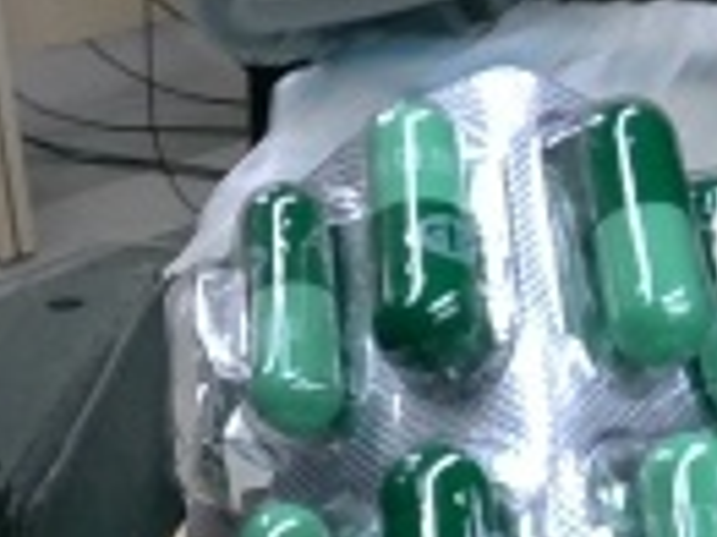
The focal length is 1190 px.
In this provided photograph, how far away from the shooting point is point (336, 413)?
0.09 metres

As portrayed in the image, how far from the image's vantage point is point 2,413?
7.8 centimetres

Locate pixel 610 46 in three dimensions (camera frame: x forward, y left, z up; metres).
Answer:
(0.304, -0.065, 0.057)

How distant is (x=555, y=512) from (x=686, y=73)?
0.26 metres

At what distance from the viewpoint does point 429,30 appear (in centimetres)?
27.4

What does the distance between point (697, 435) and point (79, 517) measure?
0.139 ft

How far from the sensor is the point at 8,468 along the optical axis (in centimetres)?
7.1

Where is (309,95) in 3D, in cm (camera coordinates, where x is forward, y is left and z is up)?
(26.2, 1.0, 3.8)

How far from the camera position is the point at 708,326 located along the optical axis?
0.294 feet

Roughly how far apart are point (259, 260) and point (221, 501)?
0.062 ft

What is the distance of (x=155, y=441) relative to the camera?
0.09 meters

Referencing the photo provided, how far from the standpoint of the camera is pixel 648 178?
9.4cm

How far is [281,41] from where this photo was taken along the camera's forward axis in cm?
24.8

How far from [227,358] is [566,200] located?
3.0 centimetres

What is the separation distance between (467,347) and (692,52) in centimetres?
25.0

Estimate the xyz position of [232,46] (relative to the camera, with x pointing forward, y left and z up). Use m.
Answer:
(0.234, 0.024, 0.043)

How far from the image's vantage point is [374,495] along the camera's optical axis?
8.5cm
